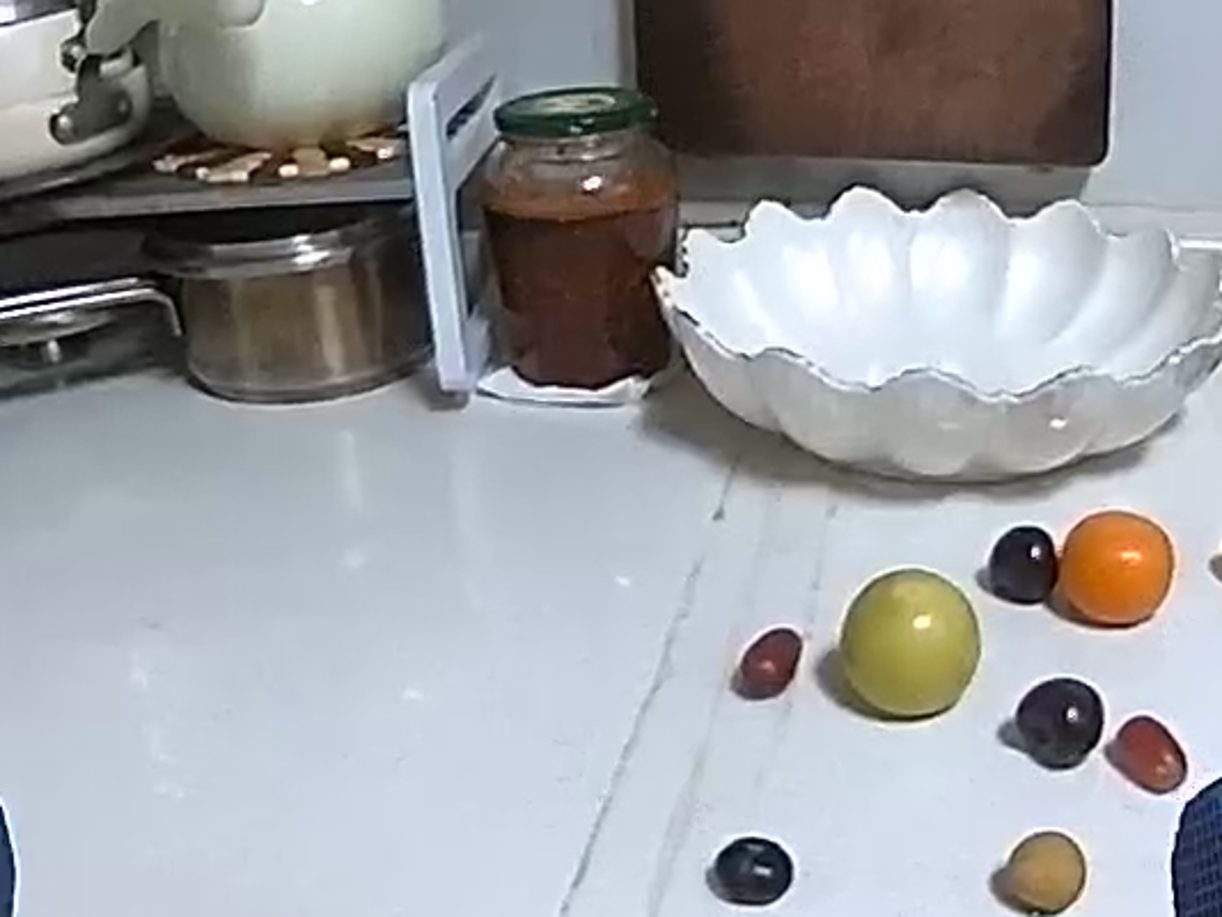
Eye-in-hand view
**Question:** Tallying items from right to left across the image, does the jar at (576,198) get tallied before the dark blueberry at (1060,716)?
**Answer:** no

**Question:** In this photo, which edge of the jar at (576,198) faces toward the dark blueberry at (1060,716): left or right?
**Answer:** right

**Question:** Adding atmospheric haze in post, where far objects fade toward gray, which of the dark blueberry at (1060,716) or the jar at (576,198) would keep more of its original color?
**Answer:** the dark blueberry

**Question:** Would turning the camera left swing it toward or away from the white scalloped bowl at (996,333)?
**Answer:** away from

